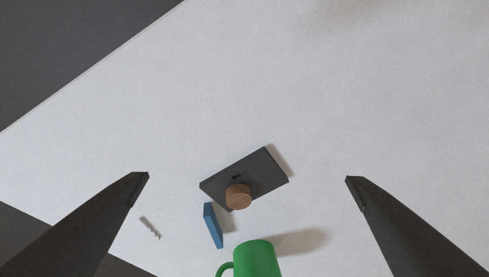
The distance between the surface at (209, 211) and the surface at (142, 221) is 3.8 inches.
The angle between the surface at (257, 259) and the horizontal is 87°.
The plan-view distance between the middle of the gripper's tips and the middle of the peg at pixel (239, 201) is 5.3 inches.
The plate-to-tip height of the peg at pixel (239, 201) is 0.6 inches.
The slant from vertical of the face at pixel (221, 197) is 90°.
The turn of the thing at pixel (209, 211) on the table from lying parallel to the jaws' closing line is 81°.
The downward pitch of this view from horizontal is 55°.
